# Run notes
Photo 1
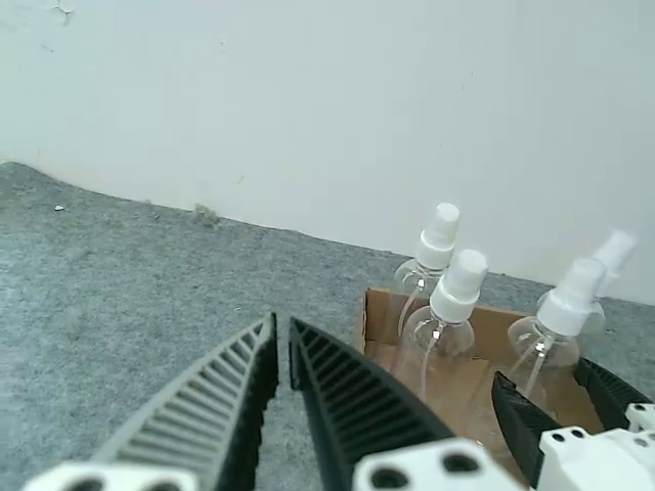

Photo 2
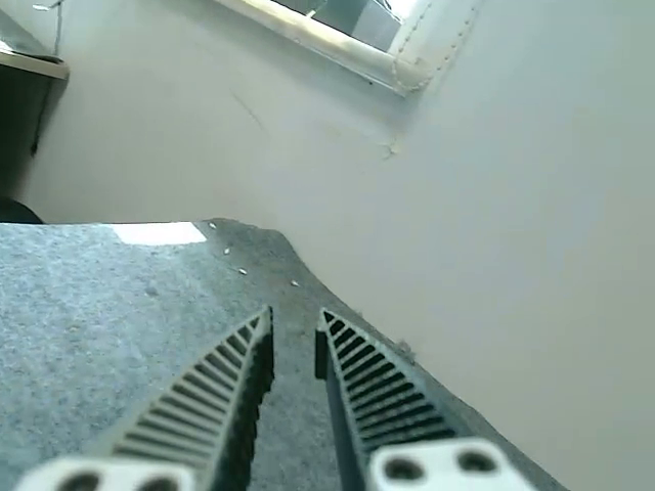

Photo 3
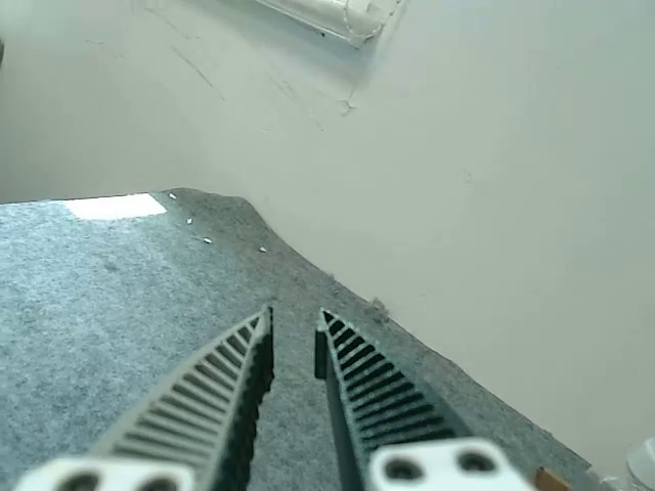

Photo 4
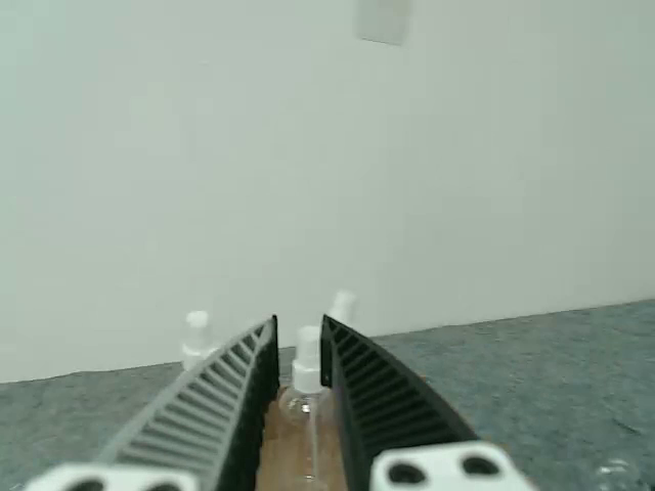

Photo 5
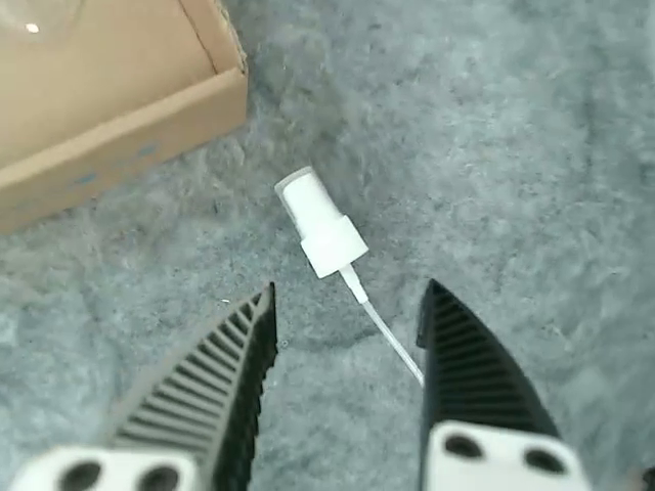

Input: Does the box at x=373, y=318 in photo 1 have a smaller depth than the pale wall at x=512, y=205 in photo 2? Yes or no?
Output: Yes.
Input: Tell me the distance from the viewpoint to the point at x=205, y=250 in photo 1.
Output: 0.476 metres.
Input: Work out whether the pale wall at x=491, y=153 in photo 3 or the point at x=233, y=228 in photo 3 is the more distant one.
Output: The point at x=233, y=228 in photo 3.
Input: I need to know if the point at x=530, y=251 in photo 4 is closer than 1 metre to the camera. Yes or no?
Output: Yes.
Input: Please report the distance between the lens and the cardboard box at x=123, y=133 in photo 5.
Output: 0.155 metres.
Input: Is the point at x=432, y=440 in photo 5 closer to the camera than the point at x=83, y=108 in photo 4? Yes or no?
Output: Yes.
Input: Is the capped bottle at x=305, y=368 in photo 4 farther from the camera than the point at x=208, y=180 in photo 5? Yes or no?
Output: Yes.
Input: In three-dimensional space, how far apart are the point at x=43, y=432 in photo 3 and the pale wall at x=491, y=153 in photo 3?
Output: 0.425 metres.
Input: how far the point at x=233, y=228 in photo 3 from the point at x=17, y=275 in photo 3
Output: 0.250 metres.
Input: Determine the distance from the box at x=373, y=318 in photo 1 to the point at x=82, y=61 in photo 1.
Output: 0.389 metres.
